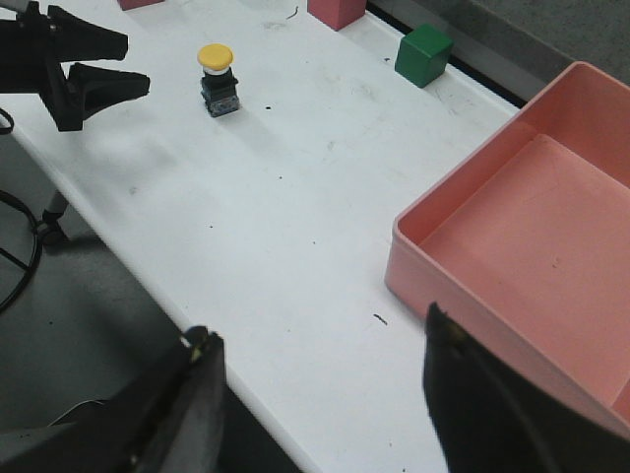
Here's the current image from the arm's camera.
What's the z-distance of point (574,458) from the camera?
Roughly 6.1 cm.
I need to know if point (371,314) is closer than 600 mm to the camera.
yes
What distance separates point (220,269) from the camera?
Roughly 46.8 cm from the viewpoint.
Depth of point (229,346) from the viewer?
That's 42.8 cm.
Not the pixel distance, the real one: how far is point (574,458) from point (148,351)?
Around 121.1 cm.
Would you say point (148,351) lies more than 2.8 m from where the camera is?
no
